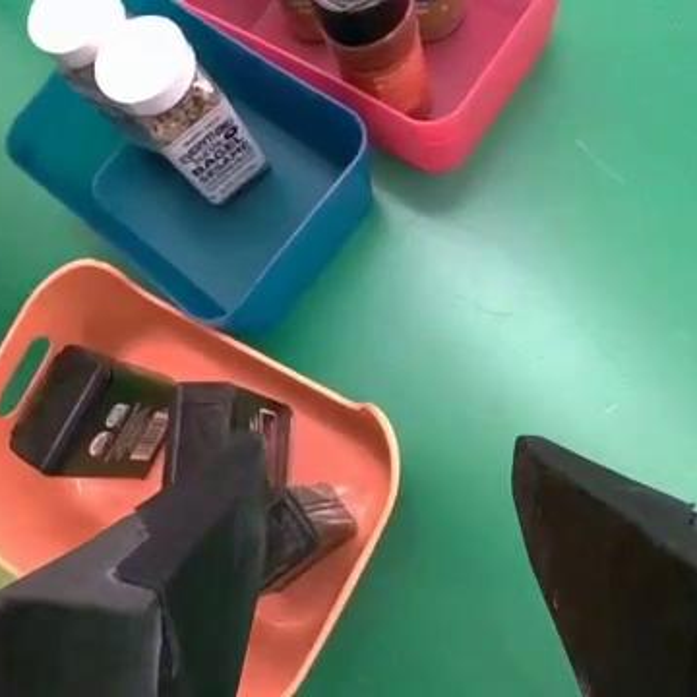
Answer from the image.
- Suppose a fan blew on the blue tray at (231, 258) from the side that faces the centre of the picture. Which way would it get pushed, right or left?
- left
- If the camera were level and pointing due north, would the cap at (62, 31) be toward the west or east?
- west
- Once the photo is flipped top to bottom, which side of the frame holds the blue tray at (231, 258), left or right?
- left
